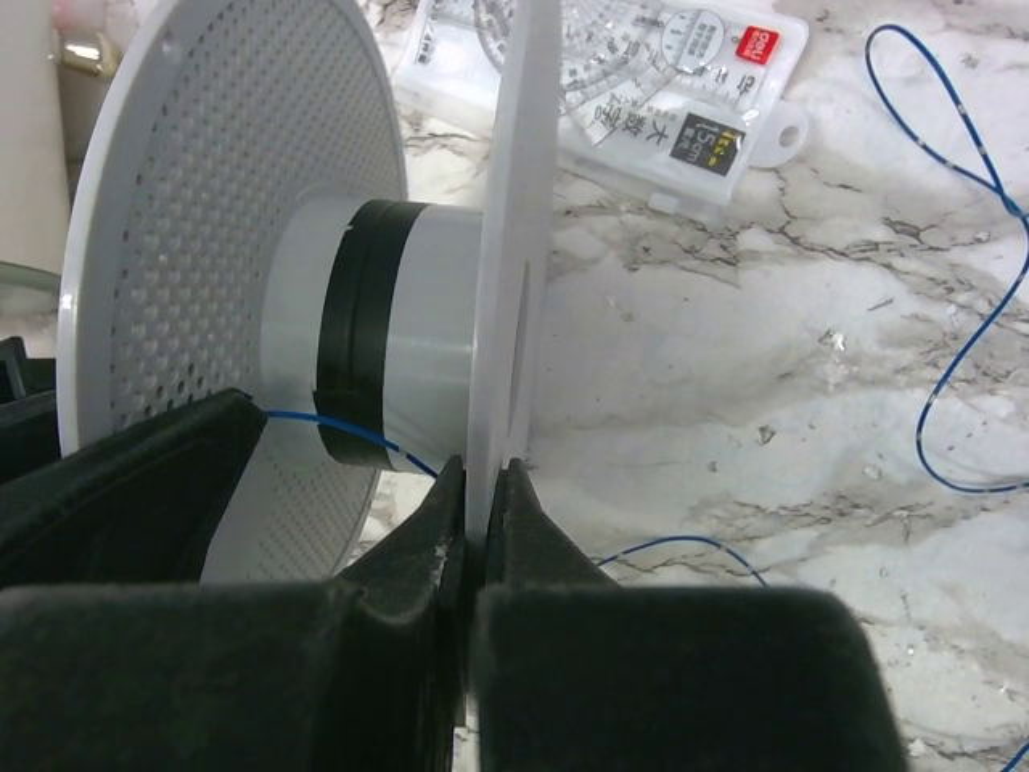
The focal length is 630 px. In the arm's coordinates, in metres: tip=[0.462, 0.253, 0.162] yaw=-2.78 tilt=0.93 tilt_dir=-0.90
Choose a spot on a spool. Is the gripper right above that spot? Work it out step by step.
Spool: at (227, 211)
Spot straight below the gripper: (632, 431)
Error right in the picture ~ -0.042 m
Error up in the picture ~ 0.059 m
Picture right, in the arm's axes = (cos(yaw), sin(yaw)) = (cos(-2.78), sin(-2.78)) = (-0.935, -0.354)
Picture up, in the arm's axes = (-sin(yaw), cos(yaw)) = (0.354, -0.935)
Move = error right * picture right + error up * picture up = -0.042 * (-0.935, -0.354) + 0.059 * (0.354, -0.935) = (0.060, -0.040) m
Goal = tip + move = (0.462, 0.253) + (0.060, -0.040) = (0.522, 0.213) m
Length of the move = sqrt(0.060**2 + (-0.040)**2) = 0.072 m
Lined up (within 0.02 m)? 0.072 >= 0.02, so no
